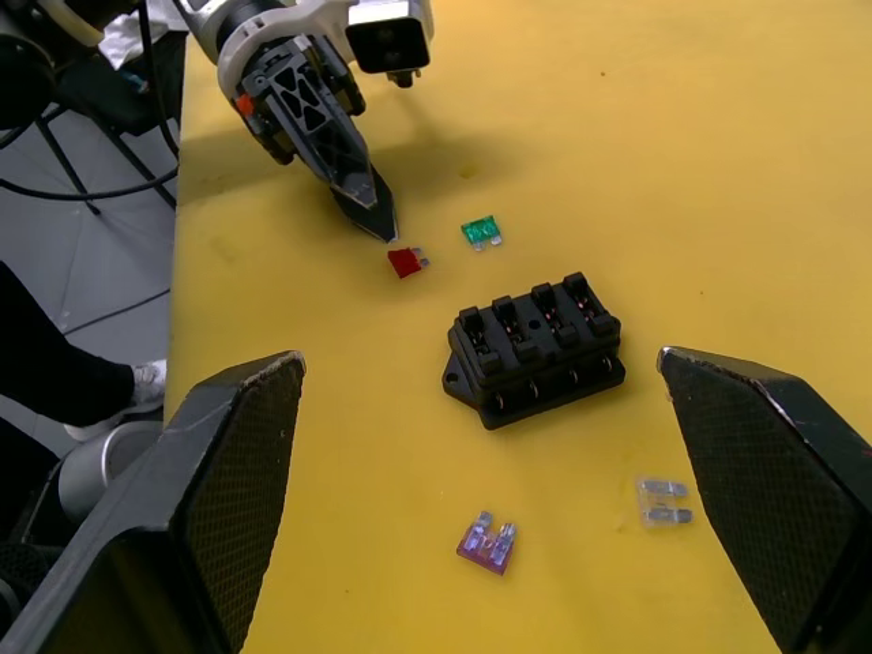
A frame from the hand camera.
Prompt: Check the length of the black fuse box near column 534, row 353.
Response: 77 mm, roughly.

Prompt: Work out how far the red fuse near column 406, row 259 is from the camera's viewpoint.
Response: Somewhere near 283 mm.

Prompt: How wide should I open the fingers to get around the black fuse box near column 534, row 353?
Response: I'd say 48 mm.

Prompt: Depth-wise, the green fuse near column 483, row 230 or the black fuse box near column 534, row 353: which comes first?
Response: The black fuse box is the nearer one.

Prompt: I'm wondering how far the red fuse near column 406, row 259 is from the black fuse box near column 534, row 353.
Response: Straight line: 104 mm.

